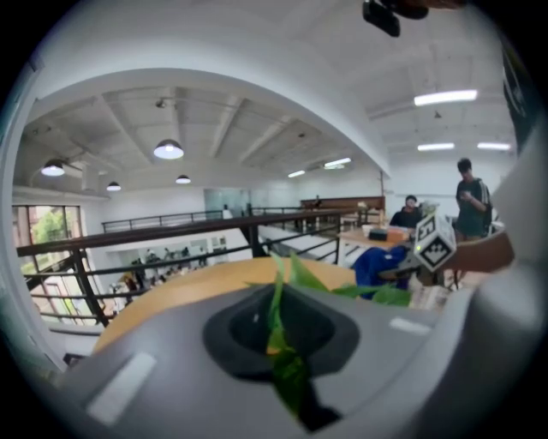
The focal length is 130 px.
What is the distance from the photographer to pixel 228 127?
3335 mm

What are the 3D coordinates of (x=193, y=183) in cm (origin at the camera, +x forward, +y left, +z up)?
(525.6, 377.5, 166.2)

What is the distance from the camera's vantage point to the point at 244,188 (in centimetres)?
675.1

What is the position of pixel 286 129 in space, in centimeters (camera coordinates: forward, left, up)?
(361.4, -36.7, 290.6)

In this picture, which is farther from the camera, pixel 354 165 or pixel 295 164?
pixel 295 164

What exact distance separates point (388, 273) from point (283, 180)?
8.113 metres

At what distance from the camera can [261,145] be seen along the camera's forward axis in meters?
4.432

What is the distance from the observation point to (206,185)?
5.638m

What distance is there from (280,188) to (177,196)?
560.2cm

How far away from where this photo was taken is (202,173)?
5.448 metres

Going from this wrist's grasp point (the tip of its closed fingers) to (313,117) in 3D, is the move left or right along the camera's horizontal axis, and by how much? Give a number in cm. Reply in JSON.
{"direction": "right", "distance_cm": 45.8}

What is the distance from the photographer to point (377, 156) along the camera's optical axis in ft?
8.707

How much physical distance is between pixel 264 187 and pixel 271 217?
662.2 centimetres

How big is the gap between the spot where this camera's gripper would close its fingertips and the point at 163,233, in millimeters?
854

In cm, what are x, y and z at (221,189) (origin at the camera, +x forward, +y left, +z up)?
(634.7, 279.4, 156.5)

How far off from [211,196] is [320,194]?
579.6 cm

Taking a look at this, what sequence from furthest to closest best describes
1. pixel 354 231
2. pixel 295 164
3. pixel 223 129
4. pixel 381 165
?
1. pixel 295 164
2. pixel 223 129
3. pixel 381 165
4. pixel 354 231

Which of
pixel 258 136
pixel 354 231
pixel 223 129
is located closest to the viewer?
pixel 354 231

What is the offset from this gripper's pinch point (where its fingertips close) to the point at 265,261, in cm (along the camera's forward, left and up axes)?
(63.3, 6.7, -19.1)

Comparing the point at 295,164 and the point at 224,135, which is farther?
the point at 295,164

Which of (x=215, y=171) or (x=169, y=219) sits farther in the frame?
(x=215, y=171)

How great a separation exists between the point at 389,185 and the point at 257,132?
5519mm

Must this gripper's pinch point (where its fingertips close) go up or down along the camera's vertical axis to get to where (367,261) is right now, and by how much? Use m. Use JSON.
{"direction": "down", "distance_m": 0.047}

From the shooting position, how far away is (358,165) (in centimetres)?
516.3

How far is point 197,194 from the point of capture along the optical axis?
5.418 metres

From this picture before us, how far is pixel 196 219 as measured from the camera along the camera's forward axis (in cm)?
546.6

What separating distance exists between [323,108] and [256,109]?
2.372 meters
